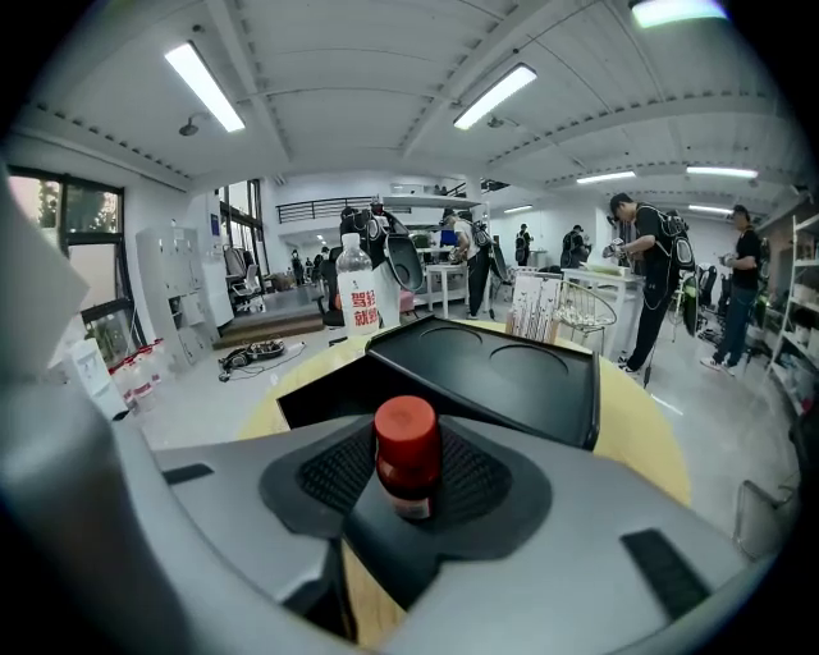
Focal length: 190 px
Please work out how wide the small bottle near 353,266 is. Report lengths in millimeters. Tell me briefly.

To fit around the small bottle near 353,266, the fingers should spread 61 millimeters.

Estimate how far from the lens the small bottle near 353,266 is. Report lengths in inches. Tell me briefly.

The depth of the small bottle near 353,266 is 12 inches.

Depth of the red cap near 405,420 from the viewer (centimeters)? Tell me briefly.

In camera coordinates, the red cap near 405,420 has a depth of 9 centimeters.

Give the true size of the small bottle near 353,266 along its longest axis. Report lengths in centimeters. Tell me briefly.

At full length, the small bottle near 353,266 measures close to 17 centimeters.

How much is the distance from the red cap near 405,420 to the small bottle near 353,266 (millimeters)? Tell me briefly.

distance from the red cap near 405,420 to the small bottle near 353,266 is roughly 274 millimeters

